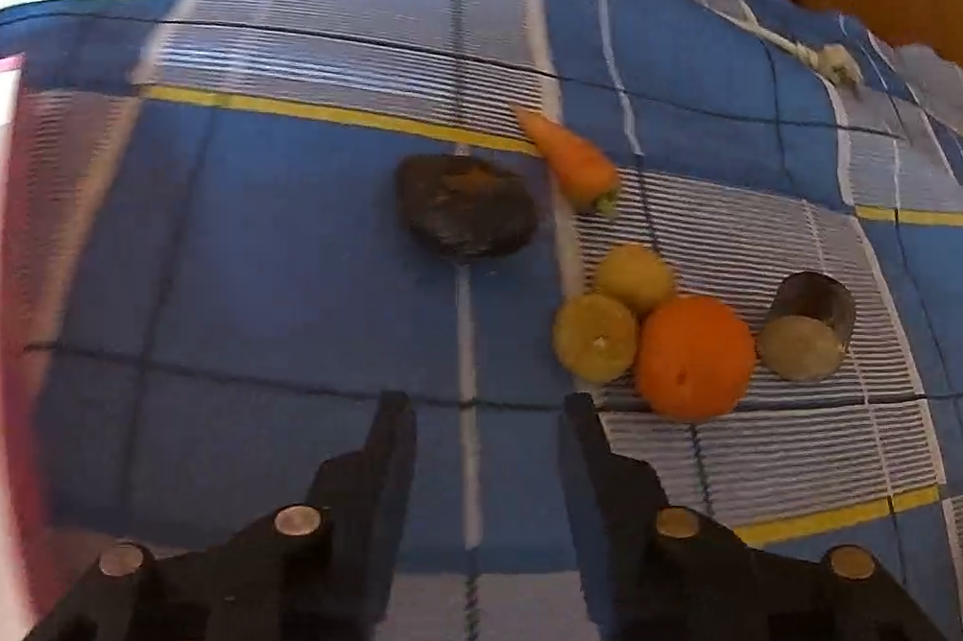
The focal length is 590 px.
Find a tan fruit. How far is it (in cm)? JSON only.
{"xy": [591, 331], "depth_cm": 17.2}
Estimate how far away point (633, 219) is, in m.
0.228
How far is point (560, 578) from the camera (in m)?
0.145
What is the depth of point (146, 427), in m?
0.138
